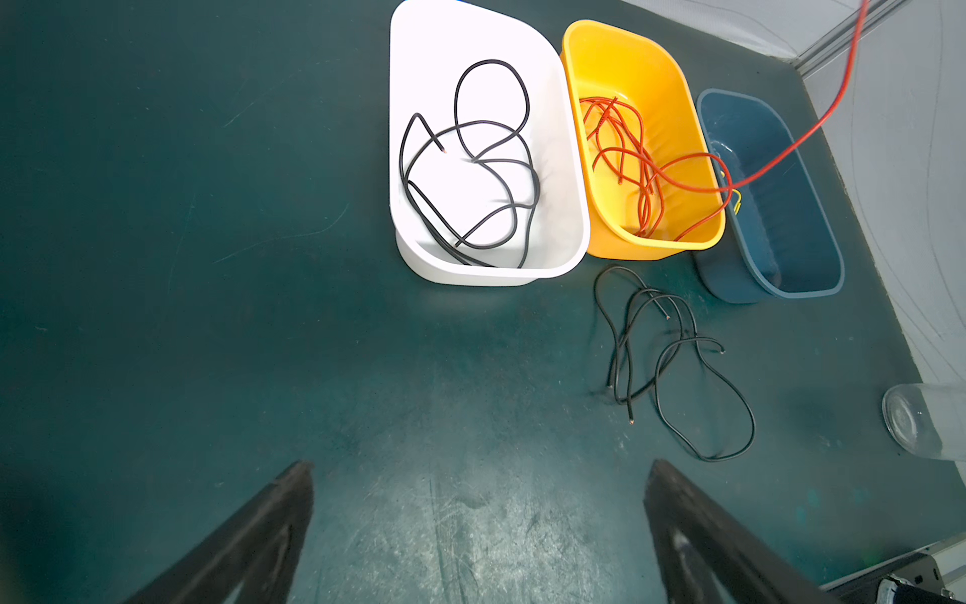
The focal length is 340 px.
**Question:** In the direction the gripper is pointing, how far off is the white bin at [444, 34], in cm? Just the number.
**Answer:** 32.8

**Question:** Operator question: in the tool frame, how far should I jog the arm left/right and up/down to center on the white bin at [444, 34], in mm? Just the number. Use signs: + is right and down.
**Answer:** (-26, -149)

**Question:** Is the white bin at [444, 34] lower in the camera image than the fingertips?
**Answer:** no

